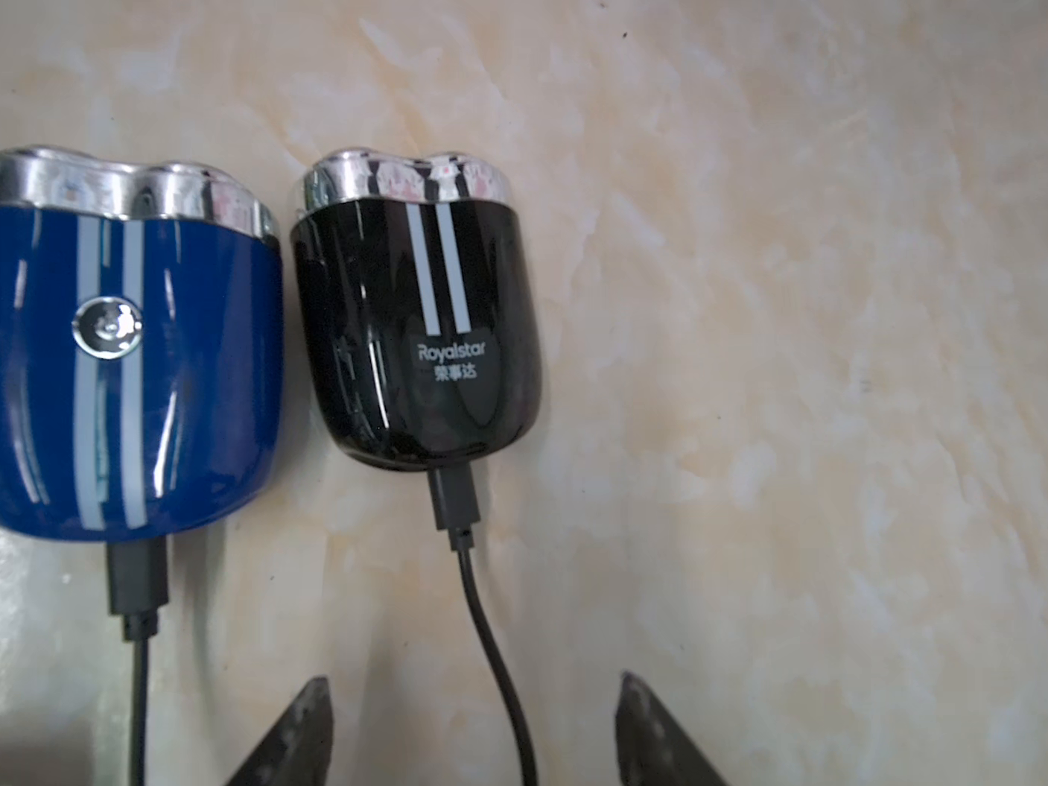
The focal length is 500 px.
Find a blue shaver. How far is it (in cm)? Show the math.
Position in the image: (115, 349)
Edge pixels: (109, 541), (122, 163)
Apparent size = sqrt((122 - 109)^2 + (541 - 163)^2) = 378 px
Real size ≈ 6.4 cm
Distance from the camera = focal length * real size / apparent size = 500 * 6.4 / 378 = 8.5 cm
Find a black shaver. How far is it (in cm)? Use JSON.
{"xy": [421, 325], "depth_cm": 10.7}
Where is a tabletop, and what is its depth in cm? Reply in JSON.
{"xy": [858, 388], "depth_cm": 19.2}
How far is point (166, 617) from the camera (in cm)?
11.0
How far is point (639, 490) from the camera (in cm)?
15.3
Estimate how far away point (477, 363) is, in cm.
11.0
